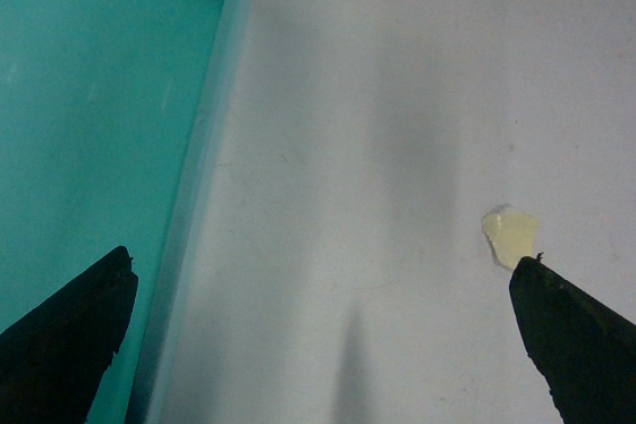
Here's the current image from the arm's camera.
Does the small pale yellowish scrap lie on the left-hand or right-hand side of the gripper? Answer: right
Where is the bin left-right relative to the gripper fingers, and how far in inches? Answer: left by 4.4
